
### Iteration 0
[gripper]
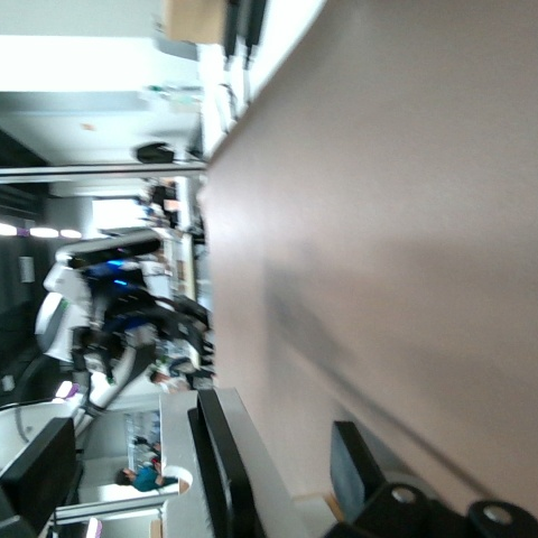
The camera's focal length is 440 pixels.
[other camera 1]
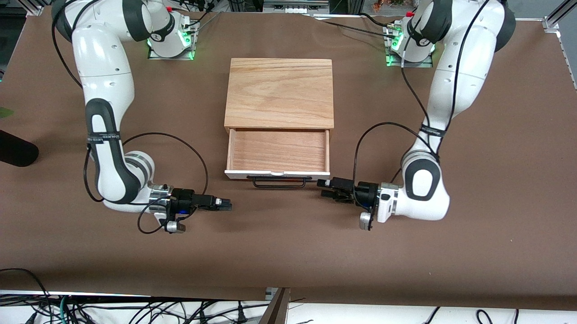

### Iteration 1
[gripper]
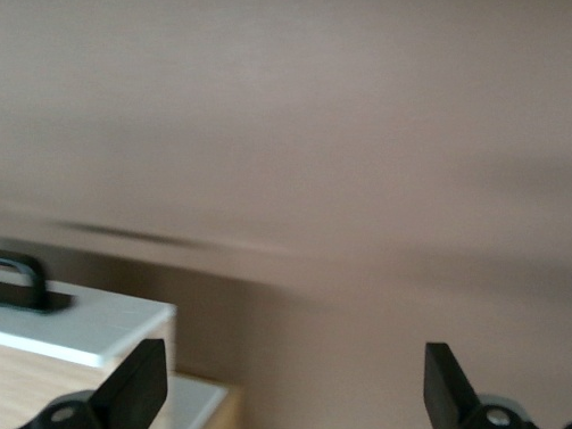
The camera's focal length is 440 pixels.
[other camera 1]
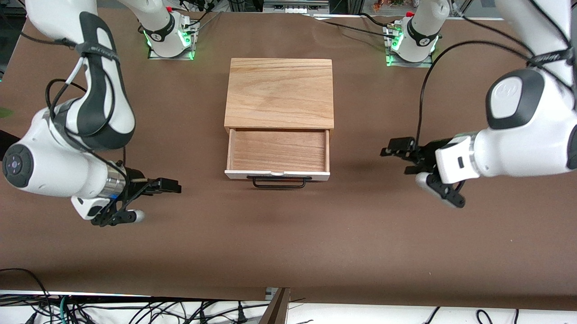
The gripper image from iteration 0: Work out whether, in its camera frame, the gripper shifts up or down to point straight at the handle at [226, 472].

I'd say down.

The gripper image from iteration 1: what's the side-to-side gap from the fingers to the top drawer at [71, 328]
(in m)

My estimate is 0.162 m left.

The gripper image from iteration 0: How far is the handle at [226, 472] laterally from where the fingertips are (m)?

Looks like 0.008 m right.

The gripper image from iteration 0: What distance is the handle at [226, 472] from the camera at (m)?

Around 0.193 m.

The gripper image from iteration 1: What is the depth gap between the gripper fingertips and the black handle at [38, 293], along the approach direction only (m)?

Approximately 0.152 m.

